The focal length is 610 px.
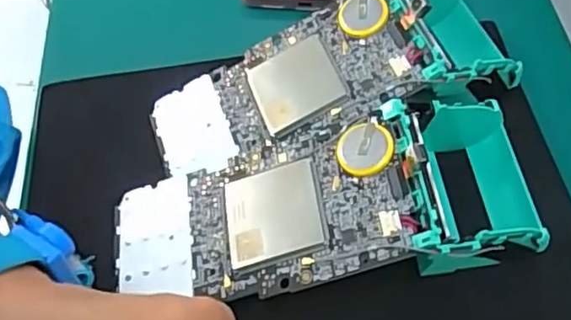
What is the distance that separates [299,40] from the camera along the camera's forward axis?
30.1 cm

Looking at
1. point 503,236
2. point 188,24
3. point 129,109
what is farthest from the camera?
point 188,24

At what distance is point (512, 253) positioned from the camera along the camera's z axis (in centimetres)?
26.2

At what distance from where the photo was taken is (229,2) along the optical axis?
426mm

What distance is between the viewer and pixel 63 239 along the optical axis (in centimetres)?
25.4

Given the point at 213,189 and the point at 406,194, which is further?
the point at 213,189

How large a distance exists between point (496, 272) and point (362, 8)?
5.41 inches

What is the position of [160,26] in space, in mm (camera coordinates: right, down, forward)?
(-89, -97, 452)

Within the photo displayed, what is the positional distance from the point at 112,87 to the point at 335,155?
13.5 cm

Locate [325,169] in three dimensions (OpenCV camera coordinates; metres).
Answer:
(0.018, 0.004, 0.261)

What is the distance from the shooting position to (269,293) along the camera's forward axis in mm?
247

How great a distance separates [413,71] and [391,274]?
8.9 cm

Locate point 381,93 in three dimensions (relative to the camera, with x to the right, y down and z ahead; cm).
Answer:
(4.3, -3.0, 27.0)

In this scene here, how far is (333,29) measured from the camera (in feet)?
0.96

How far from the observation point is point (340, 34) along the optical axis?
290mm

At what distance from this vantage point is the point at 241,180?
27.1cm

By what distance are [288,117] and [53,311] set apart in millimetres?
123

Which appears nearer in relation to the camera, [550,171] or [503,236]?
[503,236]

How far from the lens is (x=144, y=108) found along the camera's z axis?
31.9 cm

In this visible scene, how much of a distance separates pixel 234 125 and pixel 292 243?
0.07m

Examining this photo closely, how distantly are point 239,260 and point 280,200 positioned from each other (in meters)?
0.03

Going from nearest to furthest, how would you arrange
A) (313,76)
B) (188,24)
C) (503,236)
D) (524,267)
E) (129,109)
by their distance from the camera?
(503,236), (524,267), (313,76), (129,109), (188,24)

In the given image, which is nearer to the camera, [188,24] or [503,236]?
[503,236]
